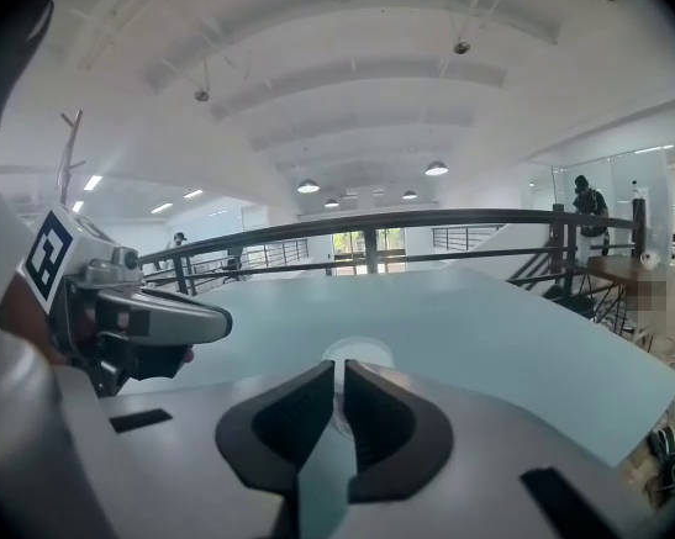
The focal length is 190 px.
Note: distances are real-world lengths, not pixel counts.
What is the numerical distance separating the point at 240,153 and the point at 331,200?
11.866 feet

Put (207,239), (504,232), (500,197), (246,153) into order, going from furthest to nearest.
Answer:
1. (246,153)
2. (500,197)
3. (504,232)
4. (207,239)

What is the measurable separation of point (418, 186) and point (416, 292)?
7011 millimetres

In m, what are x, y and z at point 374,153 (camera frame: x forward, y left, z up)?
(4.750, -1.042, 3.308)

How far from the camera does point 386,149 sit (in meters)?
4.58

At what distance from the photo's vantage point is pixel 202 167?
305.3 cm

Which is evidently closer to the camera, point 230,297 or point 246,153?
point 230,297

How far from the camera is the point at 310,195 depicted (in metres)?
6.83

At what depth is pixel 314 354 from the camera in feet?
0.98

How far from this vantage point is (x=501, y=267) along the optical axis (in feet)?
6.74

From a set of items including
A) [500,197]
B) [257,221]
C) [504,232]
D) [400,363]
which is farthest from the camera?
[257,221]

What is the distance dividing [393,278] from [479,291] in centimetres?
32.8

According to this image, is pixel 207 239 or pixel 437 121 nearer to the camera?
pixel 207 239

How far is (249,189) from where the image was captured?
4.55 m

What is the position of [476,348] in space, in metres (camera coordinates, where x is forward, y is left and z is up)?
(0.244, -0.224, -0.127)

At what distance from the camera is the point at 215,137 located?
3013 millimetres

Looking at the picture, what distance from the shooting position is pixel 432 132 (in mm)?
3711

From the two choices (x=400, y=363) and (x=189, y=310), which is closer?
(x=189, y=310)

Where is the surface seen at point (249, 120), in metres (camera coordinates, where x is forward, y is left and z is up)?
(3.215, 1.924, 3.259)

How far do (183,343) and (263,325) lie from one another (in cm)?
33.3

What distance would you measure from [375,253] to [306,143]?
477.3 centimetres

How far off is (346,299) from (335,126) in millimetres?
4702

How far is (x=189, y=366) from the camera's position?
0.27 m
